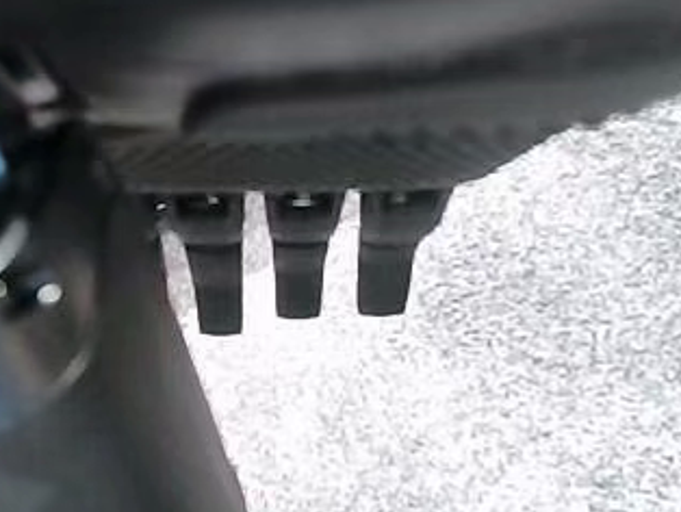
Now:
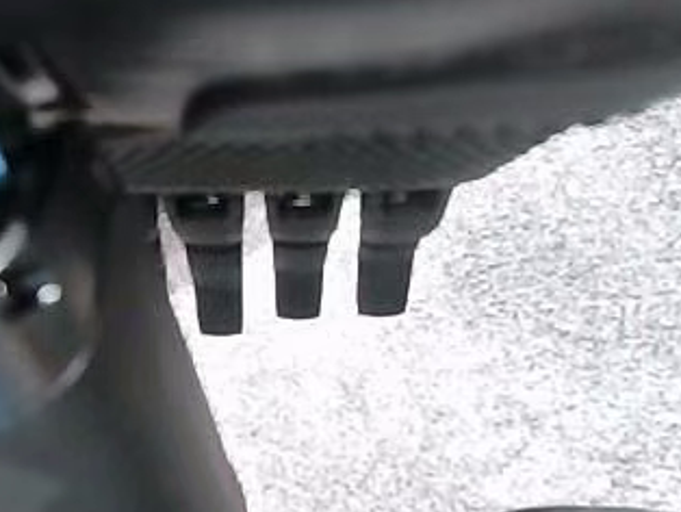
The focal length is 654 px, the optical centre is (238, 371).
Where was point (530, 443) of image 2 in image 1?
[508, 470]
